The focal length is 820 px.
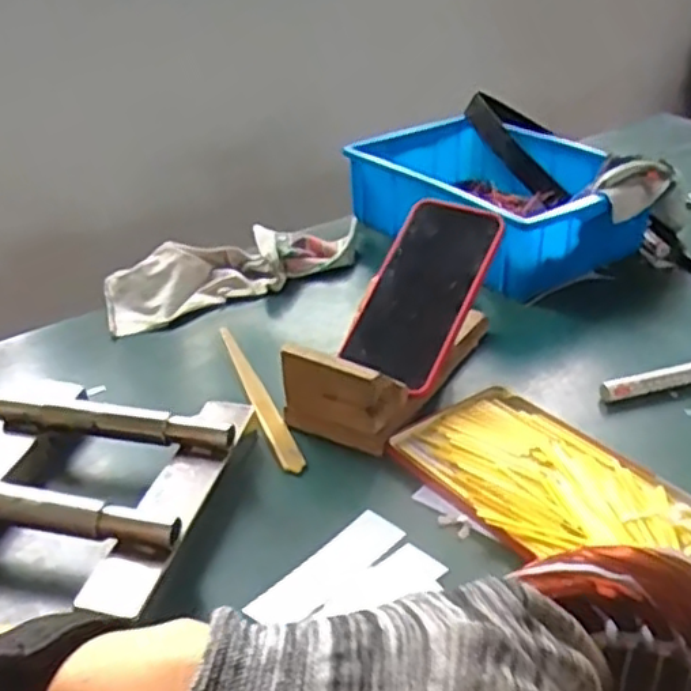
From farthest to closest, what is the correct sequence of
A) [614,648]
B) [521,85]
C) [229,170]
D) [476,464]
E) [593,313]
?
[521,85] > [229,170] > [593,313] > [476,464] > [614,648]

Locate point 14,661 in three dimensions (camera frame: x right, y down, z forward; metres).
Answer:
(-0.094, 0.090, 0.229)

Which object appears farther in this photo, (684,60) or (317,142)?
(684,60)

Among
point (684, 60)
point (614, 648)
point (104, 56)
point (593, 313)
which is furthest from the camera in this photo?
point (684, 60)

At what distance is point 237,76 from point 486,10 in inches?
19.28

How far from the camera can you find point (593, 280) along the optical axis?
802 mm

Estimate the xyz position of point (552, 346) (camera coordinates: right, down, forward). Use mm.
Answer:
(180, 1, 712)

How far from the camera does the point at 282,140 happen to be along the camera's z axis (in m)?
1.336

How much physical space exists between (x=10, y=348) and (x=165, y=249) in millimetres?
169

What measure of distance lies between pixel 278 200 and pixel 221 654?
117.3cm

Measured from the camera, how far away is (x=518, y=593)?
26.5 cm

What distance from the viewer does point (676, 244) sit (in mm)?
855

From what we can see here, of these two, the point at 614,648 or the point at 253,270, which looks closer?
the point at 614,648

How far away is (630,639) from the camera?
303 millimetres

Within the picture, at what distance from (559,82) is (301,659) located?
1.557 m

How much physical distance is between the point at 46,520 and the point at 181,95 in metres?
0.967

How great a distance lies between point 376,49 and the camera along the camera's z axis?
54.08 inches

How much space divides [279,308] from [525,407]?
0.274m

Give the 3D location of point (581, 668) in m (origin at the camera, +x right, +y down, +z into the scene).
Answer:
(0.072, 0.098, 0.247)

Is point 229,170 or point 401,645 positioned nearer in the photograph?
point 401,645

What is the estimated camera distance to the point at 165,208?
52.04 inches

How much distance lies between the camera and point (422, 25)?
1.426 meters

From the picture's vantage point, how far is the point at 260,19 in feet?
4.167
